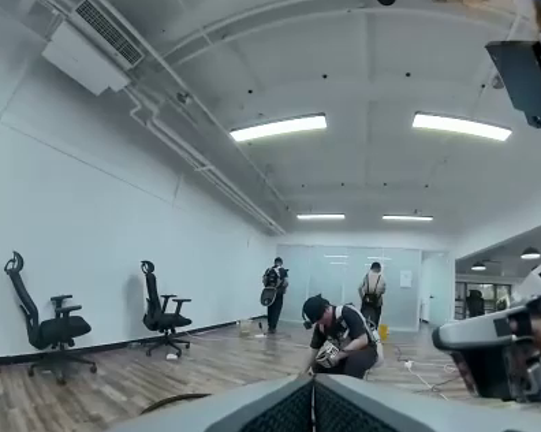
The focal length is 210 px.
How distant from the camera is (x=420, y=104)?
2.681 meters

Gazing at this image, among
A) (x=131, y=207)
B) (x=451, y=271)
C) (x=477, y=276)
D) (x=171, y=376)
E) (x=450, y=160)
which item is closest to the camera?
(x=171, y=376)

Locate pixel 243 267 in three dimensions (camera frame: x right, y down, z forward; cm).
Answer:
(-72.6, 132.1, 537.4)

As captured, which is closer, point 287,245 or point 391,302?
point 391,302

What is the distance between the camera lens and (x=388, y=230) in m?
5.721

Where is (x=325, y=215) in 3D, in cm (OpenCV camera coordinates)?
(146.6, -5.0, 546.6)

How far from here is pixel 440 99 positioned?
2439mm

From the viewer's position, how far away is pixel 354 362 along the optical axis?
4.200 ft

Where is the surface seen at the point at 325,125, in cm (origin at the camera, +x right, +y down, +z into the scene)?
(63.1, -113.3, 247.5)

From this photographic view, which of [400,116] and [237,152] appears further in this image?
[237,152]

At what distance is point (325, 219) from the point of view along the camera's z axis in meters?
6.543

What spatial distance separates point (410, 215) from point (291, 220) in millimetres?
3718

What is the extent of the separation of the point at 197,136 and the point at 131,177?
147.3 cm

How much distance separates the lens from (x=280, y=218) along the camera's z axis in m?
7.053

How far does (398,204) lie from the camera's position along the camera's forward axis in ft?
18.520

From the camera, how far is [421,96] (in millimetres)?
2540

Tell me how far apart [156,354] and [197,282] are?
1693 mm

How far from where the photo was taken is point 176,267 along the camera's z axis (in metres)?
3.515

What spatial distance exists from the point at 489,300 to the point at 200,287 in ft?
33.077

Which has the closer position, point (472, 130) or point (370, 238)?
point (472, 130)

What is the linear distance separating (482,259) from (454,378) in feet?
23.171

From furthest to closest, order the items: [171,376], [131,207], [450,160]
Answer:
[450,160] > [131,207] > [171,376]

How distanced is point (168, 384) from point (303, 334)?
321.3 centimetres
